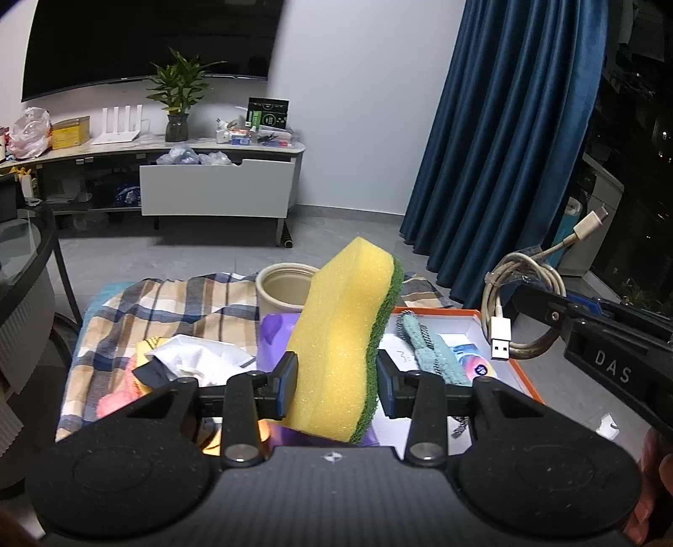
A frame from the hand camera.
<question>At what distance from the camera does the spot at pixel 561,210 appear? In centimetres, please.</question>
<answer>Approximately 71.1 cm.</answer>
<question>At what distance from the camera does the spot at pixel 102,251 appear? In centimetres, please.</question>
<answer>Approximately 93.0 cm.</answer>
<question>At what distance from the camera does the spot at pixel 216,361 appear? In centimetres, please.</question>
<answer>Approximately 25.1 cm.</answer>
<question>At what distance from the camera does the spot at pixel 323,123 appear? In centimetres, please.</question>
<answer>Approximately 119.1 cm.</answer>
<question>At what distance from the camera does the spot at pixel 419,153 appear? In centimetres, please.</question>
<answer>Approximately 135.8 cm.</answer>
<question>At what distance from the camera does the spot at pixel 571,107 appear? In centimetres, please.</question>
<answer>Approximately 56.2 cm.</answer>
